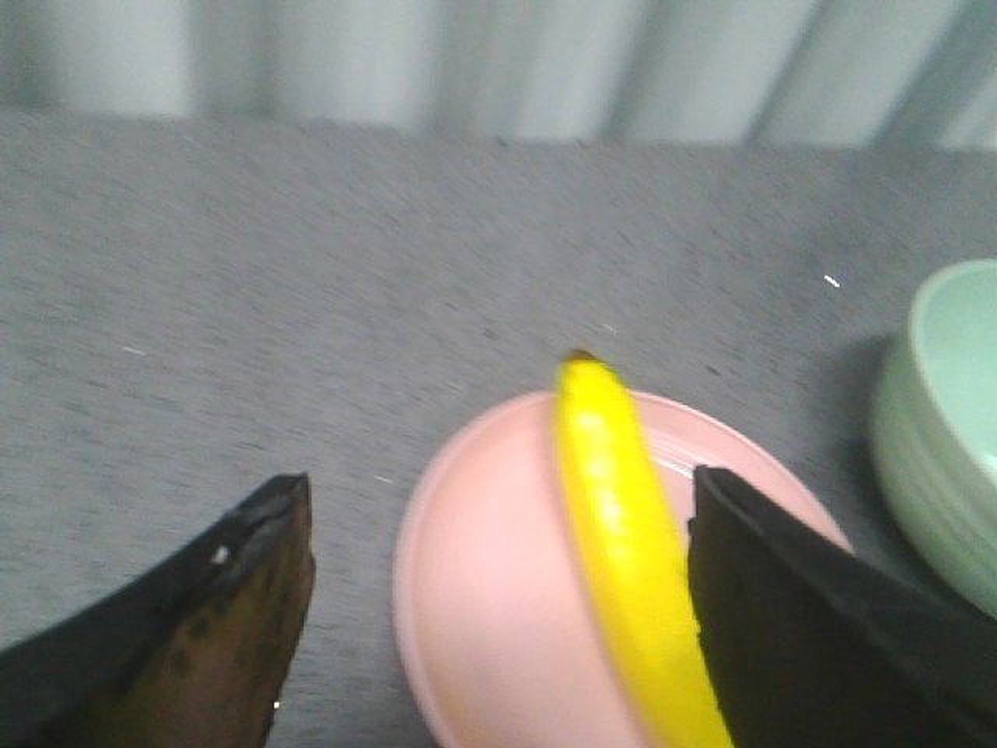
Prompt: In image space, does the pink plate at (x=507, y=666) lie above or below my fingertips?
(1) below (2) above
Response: (1) below

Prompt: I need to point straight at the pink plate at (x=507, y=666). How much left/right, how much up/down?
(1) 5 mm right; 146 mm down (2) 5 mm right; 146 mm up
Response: (1) 5 mm right; 146 mm down

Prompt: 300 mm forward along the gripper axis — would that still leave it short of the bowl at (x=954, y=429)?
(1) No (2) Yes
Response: (1) No

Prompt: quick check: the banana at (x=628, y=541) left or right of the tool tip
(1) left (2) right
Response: (2) right

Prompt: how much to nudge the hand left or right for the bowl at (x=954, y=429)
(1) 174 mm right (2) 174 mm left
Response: (1) 174 mm right

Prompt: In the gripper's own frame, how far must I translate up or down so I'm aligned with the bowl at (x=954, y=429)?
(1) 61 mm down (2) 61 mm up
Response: (1) 61 mm down

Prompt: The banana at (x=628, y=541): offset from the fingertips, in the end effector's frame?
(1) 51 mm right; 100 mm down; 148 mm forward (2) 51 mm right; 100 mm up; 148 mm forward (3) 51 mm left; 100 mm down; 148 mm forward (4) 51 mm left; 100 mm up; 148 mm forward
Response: (1) 51 mm right; 100 mm down; 148 mm forward

